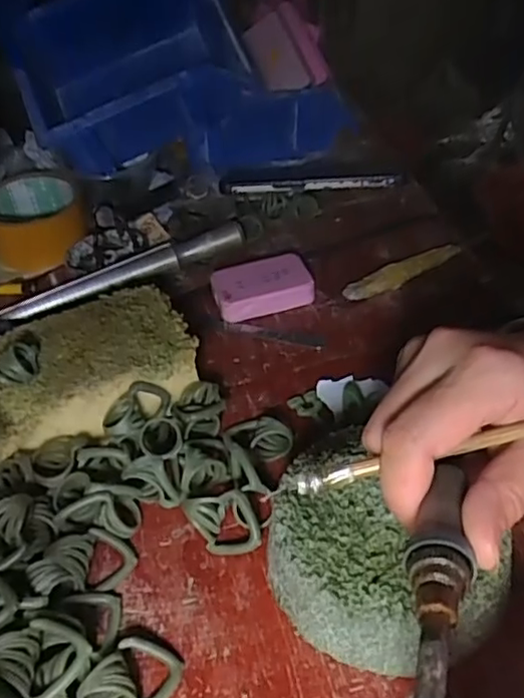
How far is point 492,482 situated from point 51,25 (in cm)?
48.6

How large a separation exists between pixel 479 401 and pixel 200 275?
31.1cm

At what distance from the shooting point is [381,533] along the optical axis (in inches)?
10.24

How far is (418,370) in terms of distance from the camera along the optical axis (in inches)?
9.79

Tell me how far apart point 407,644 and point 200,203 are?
43.9cm

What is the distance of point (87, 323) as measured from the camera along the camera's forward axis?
1.277 feet

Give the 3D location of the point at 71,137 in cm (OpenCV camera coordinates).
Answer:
(-14.2, -15.8, 46.5)

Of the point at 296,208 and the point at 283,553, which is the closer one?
the point at 283,553

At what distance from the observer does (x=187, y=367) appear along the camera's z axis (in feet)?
1.20

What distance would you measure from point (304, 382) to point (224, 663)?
0.18 metres

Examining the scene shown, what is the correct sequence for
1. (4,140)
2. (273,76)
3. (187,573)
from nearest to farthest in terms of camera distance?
(187,573), (4,140), (273,76)

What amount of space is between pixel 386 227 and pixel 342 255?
0.05 meters

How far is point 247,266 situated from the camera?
0.47m

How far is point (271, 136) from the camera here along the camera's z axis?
60.3 cm

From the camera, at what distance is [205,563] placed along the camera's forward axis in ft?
1.00

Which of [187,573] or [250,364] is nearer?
[187,573]

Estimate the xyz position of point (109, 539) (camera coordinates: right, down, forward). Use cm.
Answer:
(-7.7, 9.6, 30.9)

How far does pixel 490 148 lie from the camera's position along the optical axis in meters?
2.31

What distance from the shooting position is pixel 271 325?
44.6 centimetres

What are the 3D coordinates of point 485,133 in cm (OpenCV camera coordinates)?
(89.9, -86.5, 250.9)

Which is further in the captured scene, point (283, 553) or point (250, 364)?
point (250, 364)

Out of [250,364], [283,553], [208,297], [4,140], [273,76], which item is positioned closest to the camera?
[283,553]

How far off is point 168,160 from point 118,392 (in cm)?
34.5
